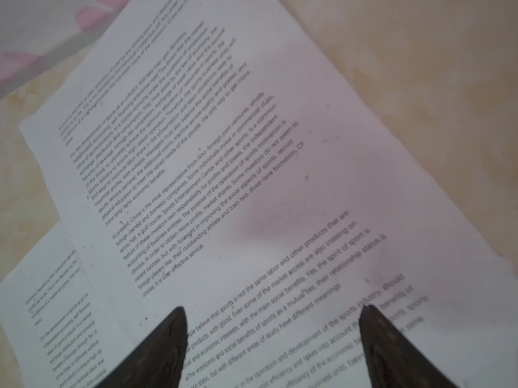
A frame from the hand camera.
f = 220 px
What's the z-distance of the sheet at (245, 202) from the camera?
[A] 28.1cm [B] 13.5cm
[B]
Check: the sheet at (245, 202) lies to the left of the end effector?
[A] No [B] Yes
[B]
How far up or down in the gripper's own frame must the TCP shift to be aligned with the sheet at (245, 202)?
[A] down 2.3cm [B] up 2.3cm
[B]
